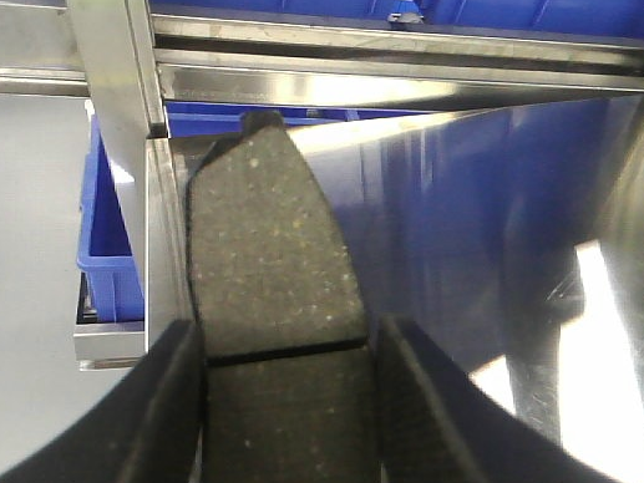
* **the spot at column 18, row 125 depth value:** 1.764m.
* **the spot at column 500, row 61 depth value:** 0.683m.
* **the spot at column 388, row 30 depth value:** 0.627m.
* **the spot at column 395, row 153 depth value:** 0.594m.
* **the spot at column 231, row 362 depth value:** 0.109m.
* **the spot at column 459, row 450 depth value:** 0.074m.
